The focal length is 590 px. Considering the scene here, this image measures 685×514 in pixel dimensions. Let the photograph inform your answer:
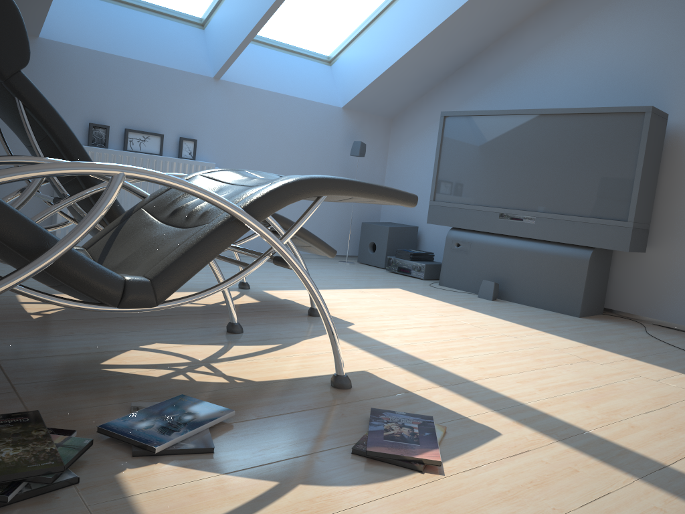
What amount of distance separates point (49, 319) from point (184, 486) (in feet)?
5.04

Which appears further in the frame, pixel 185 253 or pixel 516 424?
pixel 516 424

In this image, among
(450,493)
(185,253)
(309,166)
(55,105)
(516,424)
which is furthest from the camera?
(309,166)

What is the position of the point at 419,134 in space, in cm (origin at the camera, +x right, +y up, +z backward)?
(77, 123, -596)

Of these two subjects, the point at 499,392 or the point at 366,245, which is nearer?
the point at 499,392

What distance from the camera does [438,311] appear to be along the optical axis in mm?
3727

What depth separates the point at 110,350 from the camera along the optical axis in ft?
7.12

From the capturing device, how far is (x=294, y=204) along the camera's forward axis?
5.65 meters

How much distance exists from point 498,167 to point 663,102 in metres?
1.20

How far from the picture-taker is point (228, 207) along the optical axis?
1669mm

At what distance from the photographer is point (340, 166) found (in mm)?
5931

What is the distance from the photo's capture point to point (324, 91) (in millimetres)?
5769

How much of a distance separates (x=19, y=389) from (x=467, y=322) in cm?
243

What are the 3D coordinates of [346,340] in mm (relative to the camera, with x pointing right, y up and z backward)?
(17, -382, -2719)

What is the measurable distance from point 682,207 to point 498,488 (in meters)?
3.38

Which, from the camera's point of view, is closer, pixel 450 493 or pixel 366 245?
pixel 450 493

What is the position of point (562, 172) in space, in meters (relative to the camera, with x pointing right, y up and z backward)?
(1.58, 0.61, -4.26)

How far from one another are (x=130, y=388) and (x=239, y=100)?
3.77 metres

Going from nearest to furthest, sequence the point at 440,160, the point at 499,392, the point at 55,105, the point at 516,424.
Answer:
the point at 516,424 < the point at 499,392 < the point at 55,105 < the point at 440,160

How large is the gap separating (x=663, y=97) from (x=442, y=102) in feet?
6.77

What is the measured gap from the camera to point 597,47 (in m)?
4.53

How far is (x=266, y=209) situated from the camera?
5.88ft

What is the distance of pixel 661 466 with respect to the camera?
1672 mm
